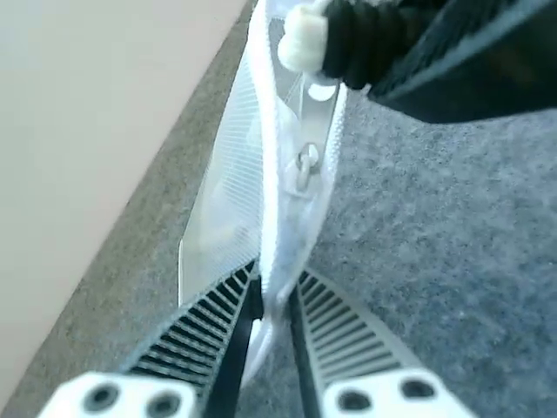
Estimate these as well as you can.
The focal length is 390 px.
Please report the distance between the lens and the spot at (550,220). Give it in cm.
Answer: around 19.3 cm
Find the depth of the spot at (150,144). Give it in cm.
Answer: around 56.3 cm
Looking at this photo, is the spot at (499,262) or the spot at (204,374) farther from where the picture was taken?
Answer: the spot at (499,262)
